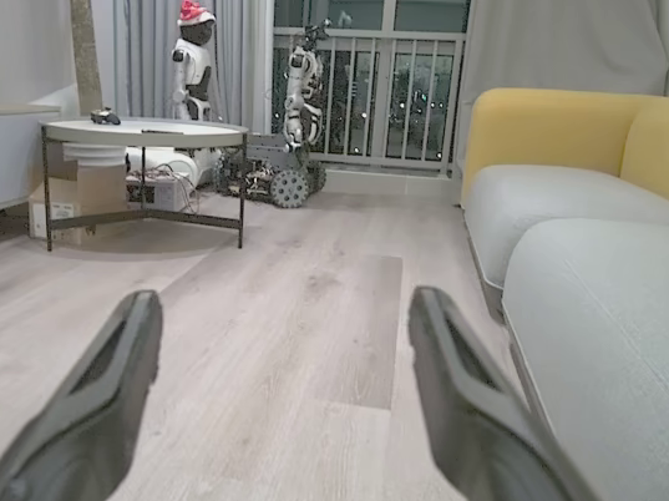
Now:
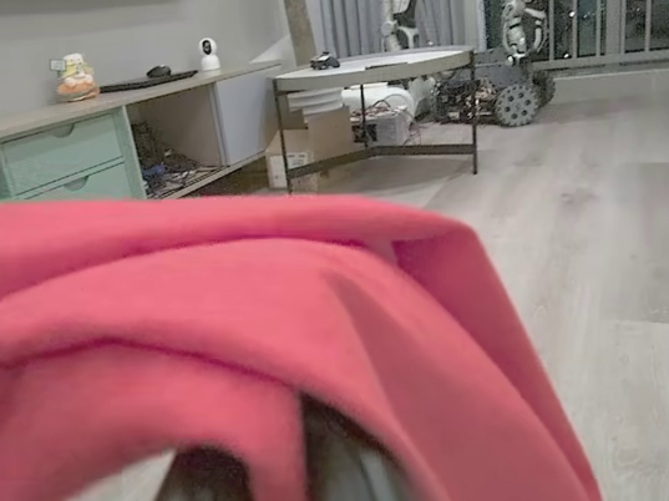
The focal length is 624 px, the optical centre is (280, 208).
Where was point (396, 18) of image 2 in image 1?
[188, 88]
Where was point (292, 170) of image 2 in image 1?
[54, 221]
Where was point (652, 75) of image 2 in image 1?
[405, 180]
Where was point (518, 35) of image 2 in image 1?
[296, 126]
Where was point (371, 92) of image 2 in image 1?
[154, 155]
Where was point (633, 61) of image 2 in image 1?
[392, 165]
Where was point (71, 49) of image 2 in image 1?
out of view
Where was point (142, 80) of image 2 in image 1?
out of view
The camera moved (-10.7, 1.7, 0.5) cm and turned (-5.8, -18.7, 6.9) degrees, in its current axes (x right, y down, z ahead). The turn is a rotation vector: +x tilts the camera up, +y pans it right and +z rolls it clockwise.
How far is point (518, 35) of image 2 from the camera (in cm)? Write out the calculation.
Match in image 1: (296, 126)
Lens distortion: small
With the camera's turn undone = (296, 126) rotated by (5.8, 18.7, -6.9) degrees = (496, 38)
Shift in x = 496 - 518 = -22 px
Pixels from centre = 496 - 280 = 216 px
Depth = (focal length · move right - pixels from centre · move ahead) / shift = (624 · (-10.7) - 216 · 0.5) / (-22) = (-6676.8 - 108) / (-22) = -6784.8 / (-22) = 308.4 cm
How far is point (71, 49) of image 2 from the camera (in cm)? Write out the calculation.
Match in image 1: out of view, so can't triangulate
Depth ≈ 214.5 cm
